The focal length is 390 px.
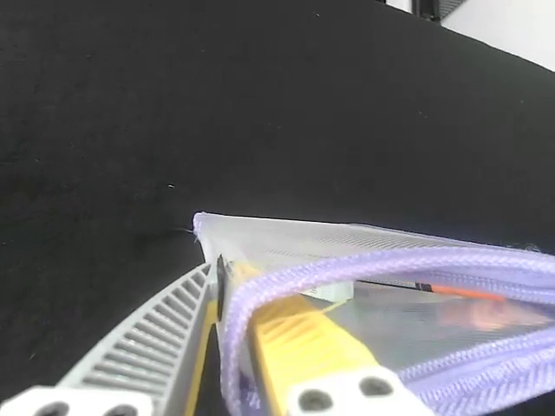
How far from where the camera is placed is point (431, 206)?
1.048 ft

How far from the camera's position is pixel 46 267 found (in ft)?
0.805

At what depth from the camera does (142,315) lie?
10.4 centimetres

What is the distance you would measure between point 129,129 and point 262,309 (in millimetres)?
220

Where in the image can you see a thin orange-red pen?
(460, 294)

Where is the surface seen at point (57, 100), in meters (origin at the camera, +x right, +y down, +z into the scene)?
(-0.158, -0.079, 0.282)

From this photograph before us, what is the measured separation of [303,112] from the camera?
0.322m

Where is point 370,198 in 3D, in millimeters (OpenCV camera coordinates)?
(73, -9, 310)

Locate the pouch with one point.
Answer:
(364, 243)

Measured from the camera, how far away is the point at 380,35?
0.362 meters

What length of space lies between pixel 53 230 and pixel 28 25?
163 mm

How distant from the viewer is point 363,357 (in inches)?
3.40

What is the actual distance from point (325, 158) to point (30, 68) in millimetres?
229

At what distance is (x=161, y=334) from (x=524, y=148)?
1.233 ft

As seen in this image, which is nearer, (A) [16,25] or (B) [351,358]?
(B) [351,358]

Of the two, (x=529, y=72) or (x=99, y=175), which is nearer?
(x=99, y=175)

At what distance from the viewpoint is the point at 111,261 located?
0.832 feet

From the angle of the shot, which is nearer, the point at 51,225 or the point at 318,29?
the point at 51,225

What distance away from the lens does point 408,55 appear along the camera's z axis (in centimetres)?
36.3
